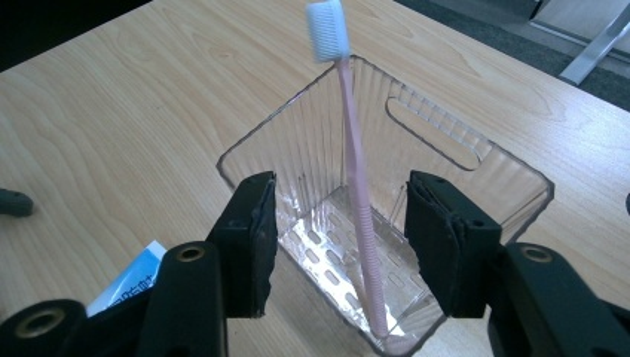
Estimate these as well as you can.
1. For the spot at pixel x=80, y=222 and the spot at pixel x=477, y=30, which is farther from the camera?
When the spot at pixel x=80, y=222 and the spot at pixel x=477, y=30 are compared by camera distance, the farther is the spot at pixel x=477, y=30.
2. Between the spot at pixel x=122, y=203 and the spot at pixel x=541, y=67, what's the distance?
The vector from the spot at pixel x=122, y=203 to the spot at pixel x=541, y=67 has a length of 140.2 centimeters.
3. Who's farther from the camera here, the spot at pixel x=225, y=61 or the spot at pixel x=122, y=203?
Of the spot at pixel x=225, y=61 and the spot at pixel x=122, y=203, the one with the larger depth is the spot at pixel x=225, y=61.
